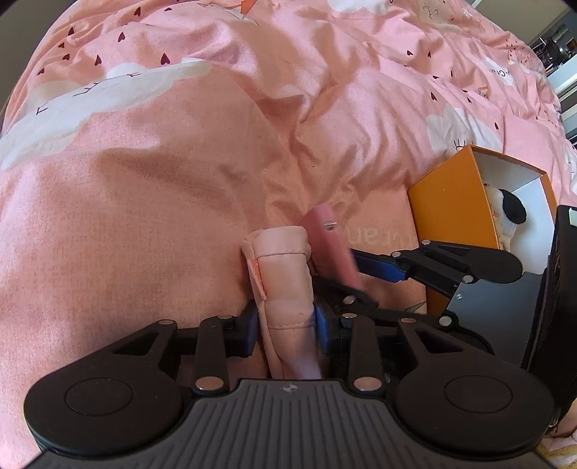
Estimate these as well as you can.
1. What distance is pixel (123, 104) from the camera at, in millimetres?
131
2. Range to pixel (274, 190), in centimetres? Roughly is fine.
24
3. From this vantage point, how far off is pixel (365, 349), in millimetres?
77
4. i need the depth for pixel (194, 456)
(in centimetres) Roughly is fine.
4
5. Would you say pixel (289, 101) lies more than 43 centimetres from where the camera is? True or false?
False
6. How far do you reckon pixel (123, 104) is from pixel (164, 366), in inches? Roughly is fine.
6
